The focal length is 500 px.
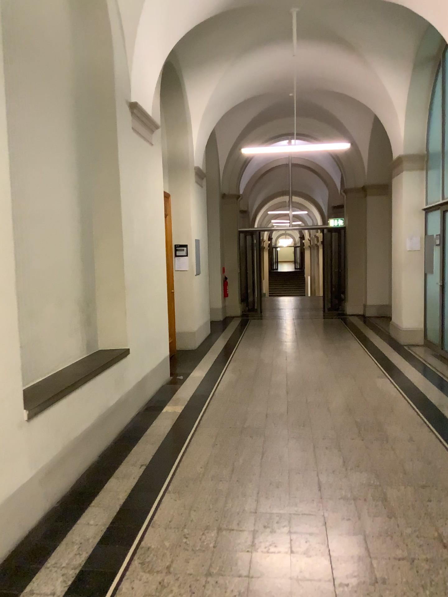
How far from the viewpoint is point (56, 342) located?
3.70m

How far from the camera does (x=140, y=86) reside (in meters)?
4.94

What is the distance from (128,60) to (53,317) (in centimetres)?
260

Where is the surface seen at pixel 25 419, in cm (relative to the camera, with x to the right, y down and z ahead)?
(-112, 73, 282)

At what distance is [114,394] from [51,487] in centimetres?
131

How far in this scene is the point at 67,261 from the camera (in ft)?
13.1

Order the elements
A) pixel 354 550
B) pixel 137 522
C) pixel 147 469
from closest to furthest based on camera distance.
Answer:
pixel 354 550 → pixel 137 522 → pixel 147 469

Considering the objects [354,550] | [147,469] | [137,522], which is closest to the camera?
[354,550]

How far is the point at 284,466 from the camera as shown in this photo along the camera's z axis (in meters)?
3.58

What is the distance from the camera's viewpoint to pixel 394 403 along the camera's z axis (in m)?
4.90

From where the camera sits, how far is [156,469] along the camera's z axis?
3617 millimetres

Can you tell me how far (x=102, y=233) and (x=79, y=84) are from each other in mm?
1314

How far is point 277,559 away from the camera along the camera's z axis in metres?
2.50

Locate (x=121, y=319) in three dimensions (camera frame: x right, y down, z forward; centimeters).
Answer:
(-95, 26, 462)

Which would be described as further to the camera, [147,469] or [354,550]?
[147,469]

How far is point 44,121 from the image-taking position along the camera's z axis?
3.56m

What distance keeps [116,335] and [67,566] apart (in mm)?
2345

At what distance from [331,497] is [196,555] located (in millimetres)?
1004

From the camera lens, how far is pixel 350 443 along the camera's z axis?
13.0 feet

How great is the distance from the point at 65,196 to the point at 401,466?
10.7 feet

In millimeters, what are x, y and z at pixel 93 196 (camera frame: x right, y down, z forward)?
(-1179, -873, 4500)

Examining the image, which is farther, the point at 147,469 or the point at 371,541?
the point at 147,469
